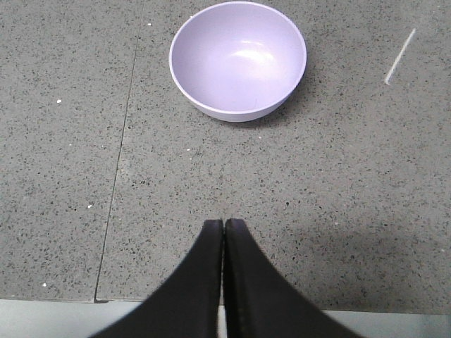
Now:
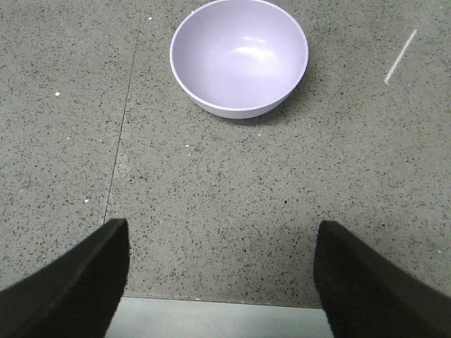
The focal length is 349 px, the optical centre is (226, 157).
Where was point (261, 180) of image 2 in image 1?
[262, 182]
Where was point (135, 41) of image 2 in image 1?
[135, 47]
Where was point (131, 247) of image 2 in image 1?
[134, 252]
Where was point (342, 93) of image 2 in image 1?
[341, 94]
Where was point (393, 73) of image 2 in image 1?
[392, 73]
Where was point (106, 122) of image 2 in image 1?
[108, 128]
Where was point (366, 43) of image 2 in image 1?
[364, 43]
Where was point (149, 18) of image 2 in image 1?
[148, 24]
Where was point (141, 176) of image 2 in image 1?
[143, 181]
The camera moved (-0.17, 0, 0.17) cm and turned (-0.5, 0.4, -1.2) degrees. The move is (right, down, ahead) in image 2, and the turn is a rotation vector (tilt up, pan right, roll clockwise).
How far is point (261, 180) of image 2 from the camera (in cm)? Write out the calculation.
Same point in image 1: (262, 182)
Lens distortion: small
Without the rotation = (262, 182) rotated by (0.5, -0.4, 1.2) degrees = (259, 180)
Disparity in x = 259 - 261 = -2 px, too small to triangulate
Depth by eye: about 35.0 cm
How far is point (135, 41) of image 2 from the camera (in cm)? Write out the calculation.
Same point in image 1: (135, 47)
Lens distortion: small
Without the rotation = (135, 47) rotated by (0.5, -0.4, 1.2) degrees = (135, 42)
Disparity in y = 42 - 41 = 1 px, too small to triangulate
Depth by eye: about 42.2 cm
